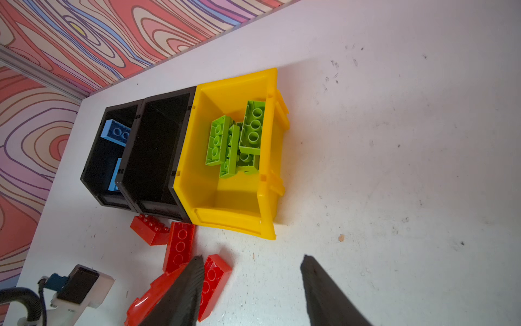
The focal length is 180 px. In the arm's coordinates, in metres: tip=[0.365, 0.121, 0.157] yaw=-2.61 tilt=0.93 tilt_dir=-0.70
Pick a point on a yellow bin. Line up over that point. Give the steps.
Yellow bin: at (234, 203)
Going straight down, the gripper lands at: (303, 254)
Error right in the picture: about -0.095 m
Error up in the picture: about 0.063 m
Picture right, in the arm's axes = (cos(yaw), sin(yaw)) = (cos(-2.61), sin(-2.61)) = (-0.862, -0.507)
Picture up, in the arm's axes = (-sin(yaw), cos(yaw)) = (0.507, -0.862)
Move = error right * picture right + error up * picture up = -0.095 * (-0.862, -0.507) + 0.063 * (0.507, -0.862) = (0.114, -0.006) m
Goal = tip + move = (0.365, 0.121) + (0.114, -0.006) = (0.479, 0.115) m
Distance to move = sqrt(0.114^2 + (-0.006)^2) = 0.114 m
Lined up already (within 0.02 m)? 0.114 >= 0.02, so no
